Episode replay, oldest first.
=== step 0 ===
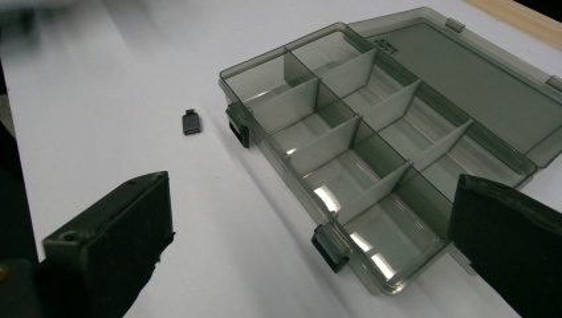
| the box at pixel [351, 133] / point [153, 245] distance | 172 mm. |
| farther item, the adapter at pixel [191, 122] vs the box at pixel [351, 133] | The adapter. |
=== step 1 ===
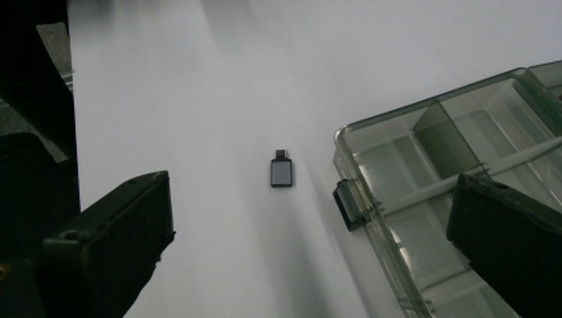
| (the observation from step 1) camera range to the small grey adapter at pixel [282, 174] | 193 mm. |
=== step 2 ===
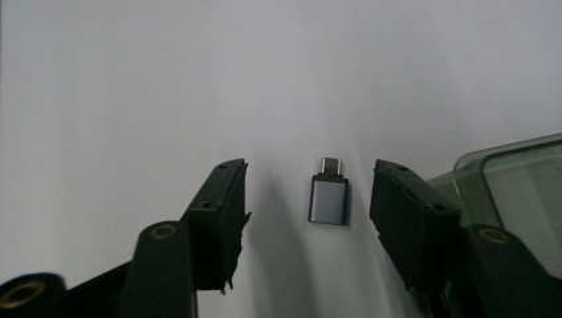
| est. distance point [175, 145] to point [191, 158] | 10 mm. |
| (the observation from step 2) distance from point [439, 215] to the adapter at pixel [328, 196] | 52 mm. |
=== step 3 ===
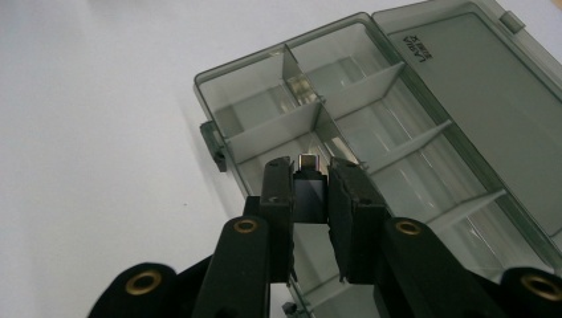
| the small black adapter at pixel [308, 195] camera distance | 92 mm. |
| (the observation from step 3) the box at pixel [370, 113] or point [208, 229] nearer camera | Point [208, 229]. |
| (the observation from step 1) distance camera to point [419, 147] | 202 mm. |
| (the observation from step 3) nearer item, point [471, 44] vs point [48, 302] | Point [48, 302]. |
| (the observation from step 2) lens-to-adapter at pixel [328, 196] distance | 112 mm. |
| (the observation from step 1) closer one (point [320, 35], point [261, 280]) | Point [261, 280]. |
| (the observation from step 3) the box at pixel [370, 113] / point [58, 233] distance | 230 mm. |
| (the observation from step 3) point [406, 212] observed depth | 193 mm. |
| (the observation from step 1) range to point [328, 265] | 175 mm. |
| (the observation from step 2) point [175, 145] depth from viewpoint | 126 mm. |
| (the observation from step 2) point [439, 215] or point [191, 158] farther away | Point [191, 158]. |
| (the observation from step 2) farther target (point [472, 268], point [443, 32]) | Point [443, 32]. |
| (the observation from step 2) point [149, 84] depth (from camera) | 133 mm. |
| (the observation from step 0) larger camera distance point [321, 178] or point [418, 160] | Point [321, 178]. |
